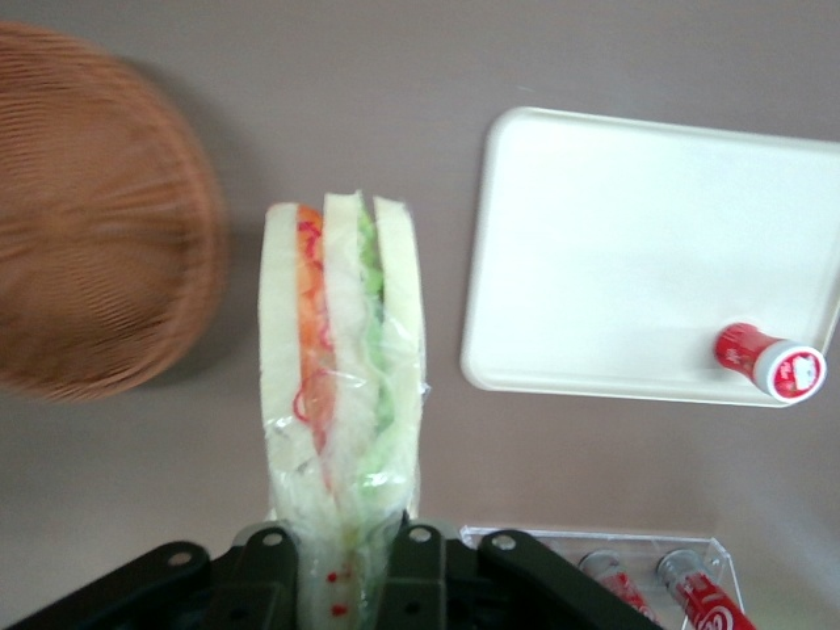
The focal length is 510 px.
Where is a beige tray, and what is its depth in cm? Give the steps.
Location: (630, 250)
Edges: (643, 397), (672, 125)
Span in the image = √((672 − 643)² + (397 − 125)²) = 274 px
Actual span ≈ 26.7 cm
Depth = focal length × actual span ÷ span in the image = 510 × 26.7 ÷ 274 = 49.7 cm
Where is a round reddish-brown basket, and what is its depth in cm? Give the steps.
Location: (92, 223)
Edges: (113, 58), (113, 393)
Span in the image = 393 − 58 = 335 px
Actual span ≈ 27.8 cm
Depth = focal length × actual span ÷ span in the image = 510 × 27.8 ÷ 335 = 42.3 cm
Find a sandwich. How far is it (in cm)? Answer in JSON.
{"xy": [343, 381], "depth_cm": 12.6}
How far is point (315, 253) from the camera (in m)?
0.14
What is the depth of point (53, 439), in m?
0.50
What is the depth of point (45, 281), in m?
0.45
